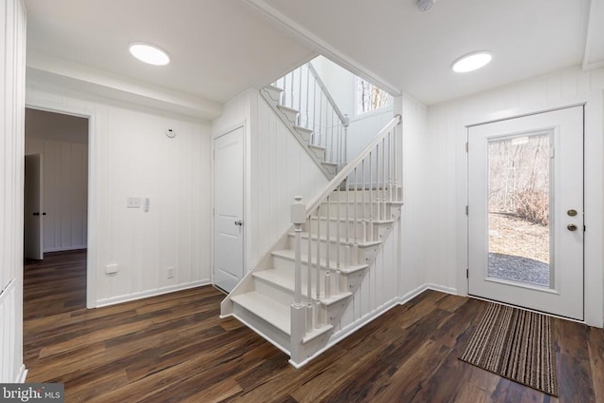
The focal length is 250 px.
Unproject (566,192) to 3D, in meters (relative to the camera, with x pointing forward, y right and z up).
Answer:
(2.35, 2.48, 0.08)

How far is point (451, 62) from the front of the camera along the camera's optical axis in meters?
2.23

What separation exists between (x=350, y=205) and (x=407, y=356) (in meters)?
1.48

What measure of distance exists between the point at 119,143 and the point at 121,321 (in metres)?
1.88

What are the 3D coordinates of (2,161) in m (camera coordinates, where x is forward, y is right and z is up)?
(1.22, -1.45, 0.20)

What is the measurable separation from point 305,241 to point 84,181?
6.51 m

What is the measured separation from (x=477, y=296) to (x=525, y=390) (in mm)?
1542

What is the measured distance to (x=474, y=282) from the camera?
2897mm

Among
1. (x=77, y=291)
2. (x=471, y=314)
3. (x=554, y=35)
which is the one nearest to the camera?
(x=554, y=35)

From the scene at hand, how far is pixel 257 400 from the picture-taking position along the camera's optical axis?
144 centimetres

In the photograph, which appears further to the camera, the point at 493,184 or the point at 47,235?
the point at 47,235

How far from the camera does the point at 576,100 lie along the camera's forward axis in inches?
89.4

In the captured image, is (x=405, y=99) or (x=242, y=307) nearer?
(x=242, y=307)

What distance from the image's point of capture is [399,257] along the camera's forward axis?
2.75 metres

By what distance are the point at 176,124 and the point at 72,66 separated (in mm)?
1058

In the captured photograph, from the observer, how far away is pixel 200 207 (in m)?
3.43

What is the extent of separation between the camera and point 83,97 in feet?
8.50

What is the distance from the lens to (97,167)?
106 inches

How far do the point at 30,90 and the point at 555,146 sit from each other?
4969mm

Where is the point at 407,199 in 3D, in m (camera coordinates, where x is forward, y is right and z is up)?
(2.87, 1.21, 0.03)

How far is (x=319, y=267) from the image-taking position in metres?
1.93

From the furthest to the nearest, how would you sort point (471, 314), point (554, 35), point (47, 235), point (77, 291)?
point (47, 235)
point (77, 291)
point (471, 314)
point (554, 35)

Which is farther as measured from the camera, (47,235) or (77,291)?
(47,235)
